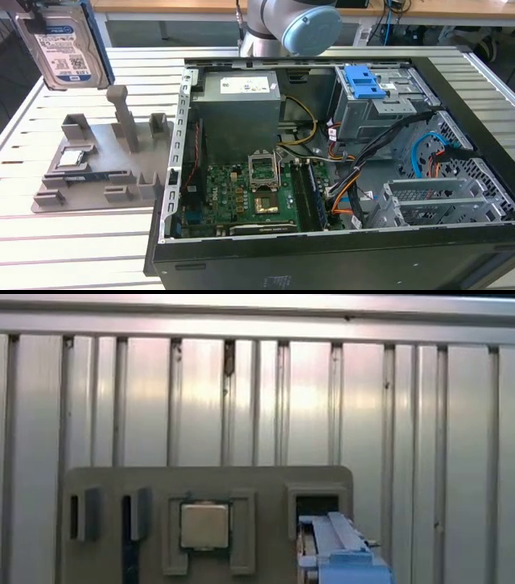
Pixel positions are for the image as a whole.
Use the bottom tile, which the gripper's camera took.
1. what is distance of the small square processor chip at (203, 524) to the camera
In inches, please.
Approx. 14.5 in.
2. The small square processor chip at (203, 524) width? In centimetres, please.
Approx. 3.3 cm.
